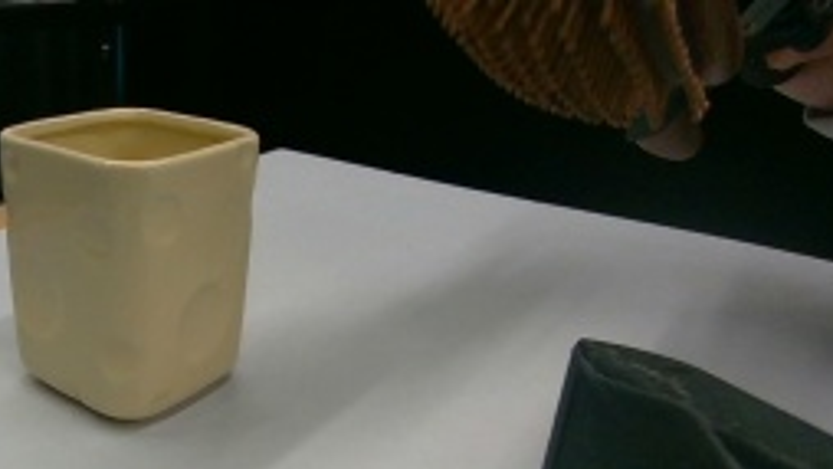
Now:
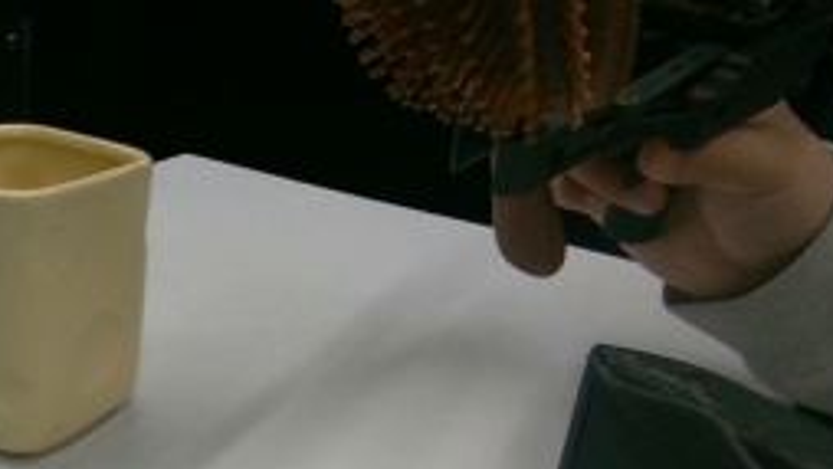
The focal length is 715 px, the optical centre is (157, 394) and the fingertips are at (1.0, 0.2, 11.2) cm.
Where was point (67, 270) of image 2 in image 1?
[176, 240]
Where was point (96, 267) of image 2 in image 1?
[203, 238]
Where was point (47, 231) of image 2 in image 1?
[158, 200]
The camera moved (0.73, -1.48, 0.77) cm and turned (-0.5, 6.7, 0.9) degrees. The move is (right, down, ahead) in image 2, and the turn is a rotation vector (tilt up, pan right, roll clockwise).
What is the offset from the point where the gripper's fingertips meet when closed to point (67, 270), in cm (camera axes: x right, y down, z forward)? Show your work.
Same point in image 1: (176, 240)
Lens distortion: small
Corrected for the turn = (176, 240) rotated by (0.5, -6.7, -0.9) degrees = (90, 233)
Parallax in y = 233 - 270 = -37 px
Pixels from centre = 233 - 394 = -161 px
Depth = (focal length * move down - pixels from centre * move ahead) / parallax = (715 * (-1.48) - (-161) * 0.77) / (-37) = (-1058.2 - (-123.97)) / (-37) = -934.23 / (-37) = 25.2 cm
Right of the camera = (x - centre x) * depth / focal length = (67 - 157) * 25.2 / 715 = -3.2 cm
Down from the camera = (y - centre y) * depth / focal length = (270 - 394) * 25.2 / 715 = -4.4 cm
Offset = (right, down, depth) - fingertips = (-3.2, -4.4, 25.2) - (1.0, 0.2, 11.2) = (-4.2, -4.6, 14.0) cm
Would the fingertips close on that exact spot? no
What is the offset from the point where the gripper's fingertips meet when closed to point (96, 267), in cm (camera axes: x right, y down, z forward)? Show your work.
Same point in image 1: (203, 238)
Lens distortion: small
Corrected for the turn = (203, 238) rotated by (0.5, -6.7, -0.9) degrees = (117, 231)
Parallax in y = 231 - 267 = -36 px
Pixels from centre = 231 - 394 = -163 px
Depth = (focal length * move down - pixels from centre * move ahead) / parallax = (715 * (-1.48) - (-163) * 0.77) / (-36) = (-1058.2 - (-125.51)) / (-36) = -932.69 / (-36) = 25.9 cm
Right of the camera = (x - centre x) * depth / focal length = (96 - 157) * 25.9 / 715 = -2.2 cm
Down from the camera = (y - centre y) * depth / focal length = (267 - 394) * 25.9 / 715 = -4.6 cm
Offset = (right, down, depth) - fingertips = (-2.2, -4.6, 25.9) - (1.0, 0.2, 11.2) = (-3.2, -4.8, 14.7) cm
Would the fingertips close on that exact spot? no
